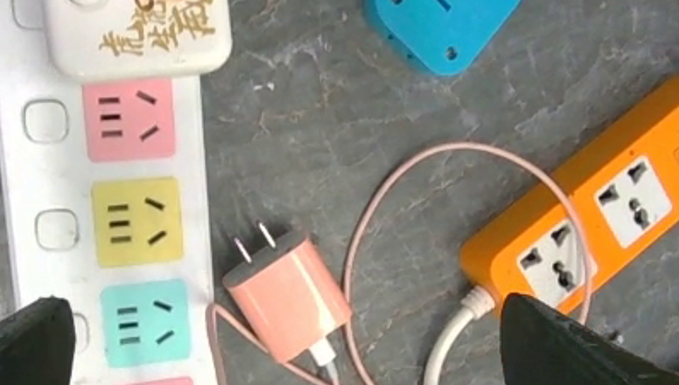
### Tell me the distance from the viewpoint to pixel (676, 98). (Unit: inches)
around 14.7 in

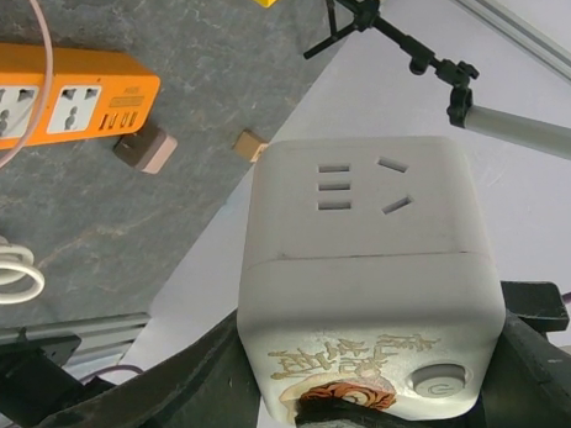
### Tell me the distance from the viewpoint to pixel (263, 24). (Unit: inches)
around 22.9 in

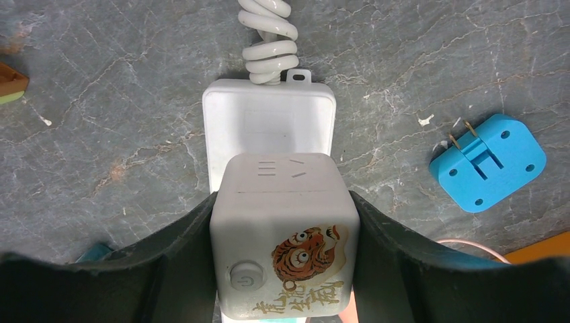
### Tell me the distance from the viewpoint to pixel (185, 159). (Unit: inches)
around 8.5 in

